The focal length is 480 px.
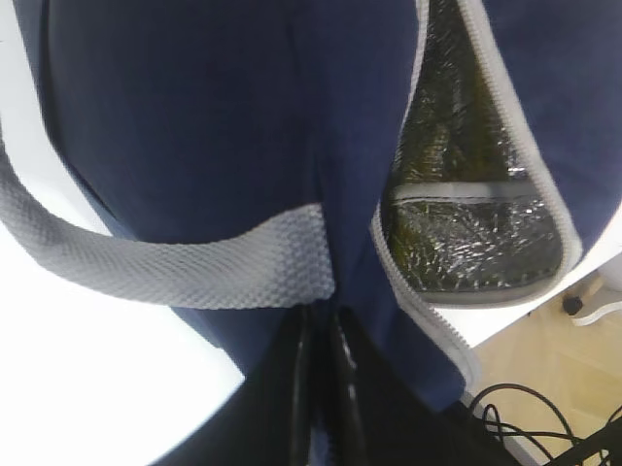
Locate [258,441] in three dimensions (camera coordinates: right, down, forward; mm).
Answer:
(-7, 31, 65)

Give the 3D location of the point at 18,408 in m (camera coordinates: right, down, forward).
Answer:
(-0.161, 0.105, 0.265)

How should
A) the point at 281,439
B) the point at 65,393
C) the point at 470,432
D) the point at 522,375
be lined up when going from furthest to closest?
the point at 522,375 → the point at 470,432 → the point at 65,393 → the point at 281,439

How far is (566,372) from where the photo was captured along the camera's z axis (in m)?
1.340

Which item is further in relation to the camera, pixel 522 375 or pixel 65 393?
pixel 522 375

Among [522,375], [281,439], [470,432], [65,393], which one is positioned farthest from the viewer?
[522,375]

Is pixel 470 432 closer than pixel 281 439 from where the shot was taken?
No

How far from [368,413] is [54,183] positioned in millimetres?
251

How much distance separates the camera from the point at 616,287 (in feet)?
4.260

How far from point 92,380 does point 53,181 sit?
0.115 meters

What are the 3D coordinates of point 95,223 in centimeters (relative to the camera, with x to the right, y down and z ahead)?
(-12.3, 0.4, 27.5)

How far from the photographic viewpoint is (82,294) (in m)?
0.274

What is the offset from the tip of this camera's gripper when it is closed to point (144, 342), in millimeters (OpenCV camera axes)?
(-102, 39, 166)

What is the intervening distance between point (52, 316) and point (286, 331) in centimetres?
22.0

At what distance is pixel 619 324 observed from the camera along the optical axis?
4.594ft

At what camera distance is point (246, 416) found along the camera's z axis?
72 millimetres

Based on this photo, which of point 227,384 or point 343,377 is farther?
point 227,384

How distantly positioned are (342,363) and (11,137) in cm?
25.0

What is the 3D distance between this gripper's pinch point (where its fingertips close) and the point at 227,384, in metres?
0.204

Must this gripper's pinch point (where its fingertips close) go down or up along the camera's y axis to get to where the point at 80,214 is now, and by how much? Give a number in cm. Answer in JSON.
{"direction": "up", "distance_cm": 3.7}

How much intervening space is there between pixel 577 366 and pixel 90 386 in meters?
1.426

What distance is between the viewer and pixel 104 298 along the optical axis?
27.9 cm

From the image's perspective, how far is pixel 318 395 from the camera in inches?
3.88

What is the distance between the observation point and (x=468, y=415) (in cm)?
73.0

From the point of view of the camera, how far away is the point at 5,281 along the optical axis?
261 millimetres

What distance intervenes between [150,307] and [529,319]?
1237 mm

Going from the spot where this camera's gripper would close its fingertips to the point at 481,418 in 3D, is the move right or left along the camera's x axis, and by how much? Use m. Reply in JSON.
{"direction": "right", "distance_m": 0.256}
